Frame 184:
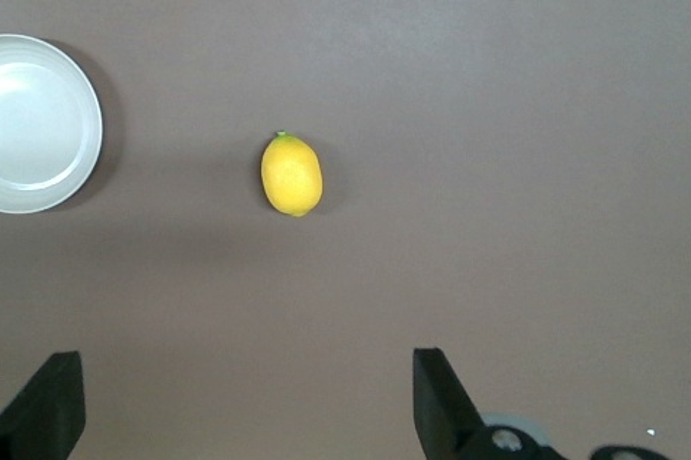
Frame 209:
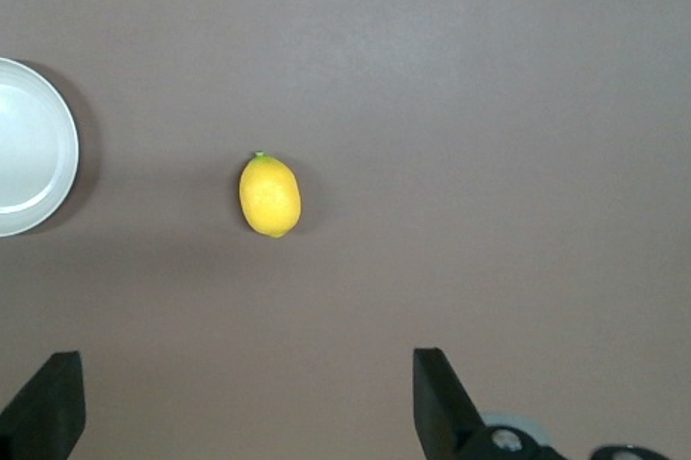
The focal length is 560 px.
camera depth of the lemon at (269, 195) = 57.9 cm
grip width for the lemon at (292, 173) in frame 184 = 6.6 cm
